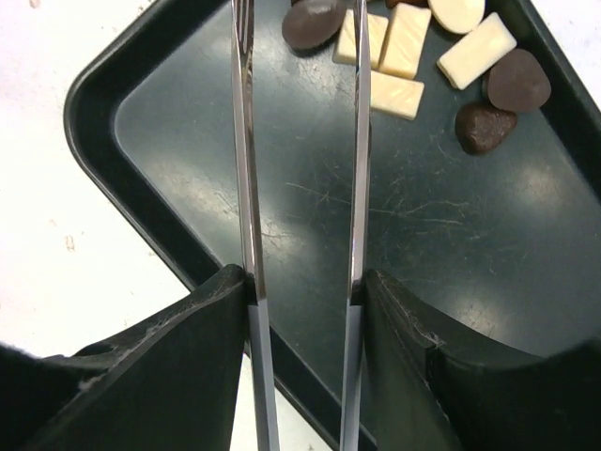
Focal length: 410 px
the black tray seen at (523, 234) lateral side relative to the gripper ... right
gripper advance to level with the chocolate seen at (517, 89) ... 11 cm
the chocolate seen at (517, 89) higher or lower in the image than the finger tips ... higher
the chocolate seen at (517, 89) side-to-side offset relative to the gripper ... right: 11 cm
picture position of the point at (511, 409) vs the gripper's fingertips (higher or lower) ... lower
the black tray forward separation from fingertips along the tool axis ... 8 cm
